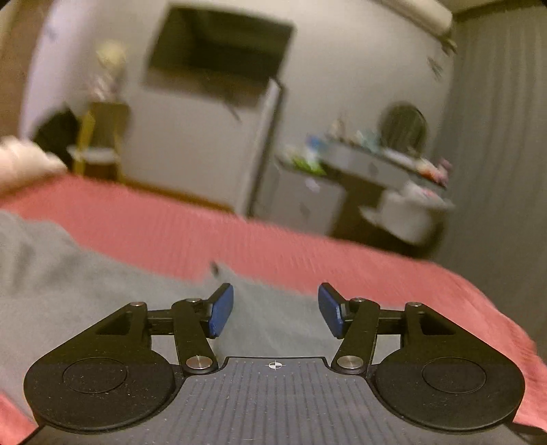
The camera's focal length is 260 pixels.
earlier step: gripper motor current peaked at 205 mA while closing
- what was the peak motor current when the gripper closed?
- 205 mA
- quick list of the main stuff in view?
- black gripper, grey fabric, red-pink bed-like surface, blurry furniture
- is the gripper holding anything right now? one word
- unclear
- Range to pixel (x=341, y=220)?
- The depth is 1.66 m.
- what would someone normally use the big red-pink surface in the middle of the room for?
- probably sleeping, looks like a bed
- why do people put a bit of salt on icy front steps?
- to melt the ice
